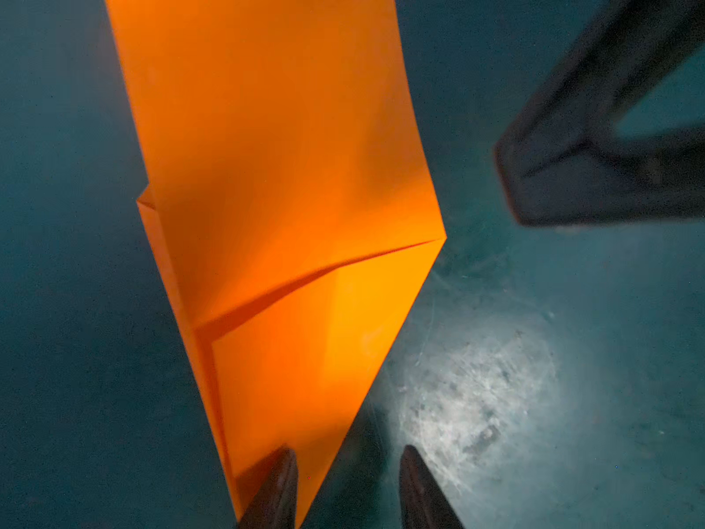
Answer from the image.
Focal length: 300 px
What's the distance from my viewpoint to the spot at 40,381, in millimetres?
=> Approximately 103 millimetres.
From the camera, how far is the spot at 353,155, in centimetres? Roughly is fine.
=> I'd say 12 centimetres.
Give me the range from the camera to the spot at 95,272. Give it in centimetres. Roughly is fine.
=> The camera is 11 centimetres from the spot at 95,272.
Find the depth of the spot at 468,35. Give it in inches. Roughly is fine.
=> It's about 5 inches away.
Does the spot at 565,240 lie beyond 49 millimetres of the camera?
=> yes
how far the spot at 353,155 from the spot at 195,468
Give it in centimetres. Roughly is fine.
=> Looks like 12 centimetres.
